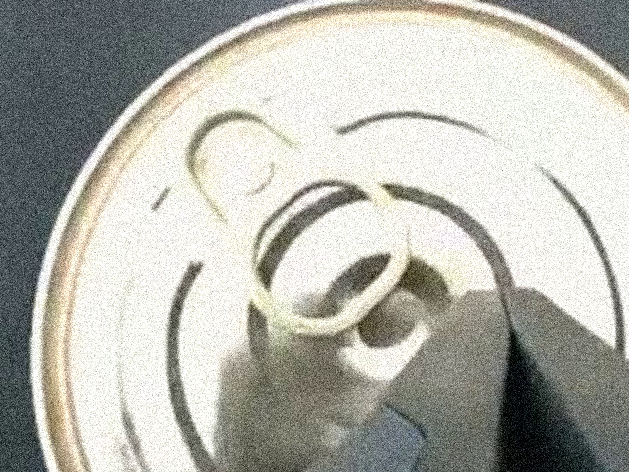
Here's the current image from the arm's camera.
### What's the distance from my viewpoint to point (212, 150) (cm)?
14.8 cm

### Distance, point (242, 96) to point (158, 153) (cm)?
1.7 cm

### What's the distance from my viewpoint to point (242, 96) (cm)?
14.8 cm

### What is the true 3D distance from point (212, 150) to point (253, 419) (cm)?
4.4 cm

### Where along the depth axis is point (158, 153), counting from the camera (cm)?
14.8 cm

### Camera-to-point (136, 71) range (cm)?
15.3 cm

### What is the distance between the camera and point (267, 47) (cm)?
14.8 cm

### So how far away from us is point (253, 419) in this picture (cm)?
14.3 cm

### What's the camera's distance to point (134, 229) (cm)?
14.7 cm

